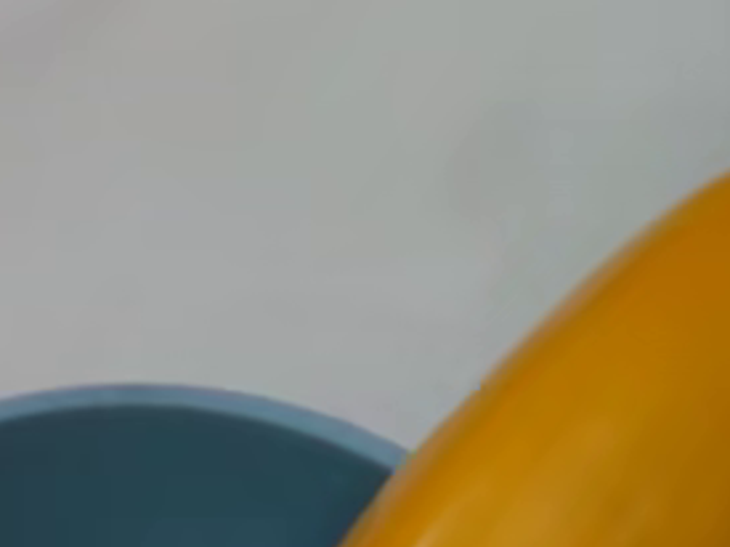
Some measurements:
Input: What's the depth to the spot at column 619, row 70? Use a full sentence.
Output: The distance between the lens and the spot at column 619, row 70 is 38.7 centimeters.
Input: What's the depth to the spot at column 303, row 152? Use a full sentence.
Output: The distance between the lens and the spot at column 303, row 152 is 40.2 centimeters.
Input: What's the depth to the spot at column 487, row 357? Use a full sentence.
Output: The distance between the lens and the spot at column 487, row 357 is 34.4 centimeters.
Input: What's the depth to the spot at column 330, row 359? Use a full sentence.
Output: The distance between the lens and the spot at column 330, row 359 is 35.6 centimeters.
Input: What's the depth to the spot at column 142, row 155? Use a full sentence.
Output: The distance between the lens and the spot at column 142, row 155 is 42.0 centimeters.
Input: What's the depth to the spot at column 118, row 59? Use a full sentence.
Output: The distance between the lens and the spot at column 118, row 59 is 44.9 centimeters.
